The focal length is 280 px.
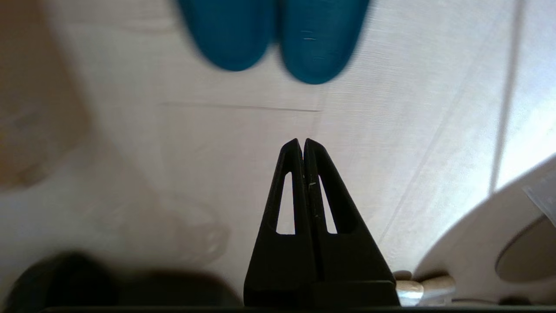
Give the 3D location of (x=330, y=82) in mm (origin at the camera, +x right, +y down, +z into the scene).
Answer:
(68, -103, 380)

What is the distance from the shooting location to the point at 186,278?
58.9 cm

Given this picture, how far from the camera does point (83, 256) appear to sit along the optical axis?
501 mm

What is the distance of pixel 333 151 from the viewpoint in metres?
0.45

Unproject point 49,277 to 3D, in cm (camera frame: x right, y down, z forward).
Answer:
(-36.2, 18.6, 43.4)

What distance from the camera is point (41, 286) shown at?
0.42 meters

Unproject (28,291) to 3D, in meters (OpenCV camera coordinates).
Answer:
(-0.371, 0.196, 0.411)

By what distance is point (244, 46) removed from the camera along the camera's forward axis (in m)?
0.32

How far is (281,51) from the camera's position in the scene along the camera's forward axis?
33.1 centimetres

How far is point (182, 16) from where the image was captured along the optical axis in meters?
0.30

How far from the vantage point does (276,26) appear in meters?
0.31

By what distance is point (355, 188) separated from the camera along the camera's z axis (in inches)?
19.83
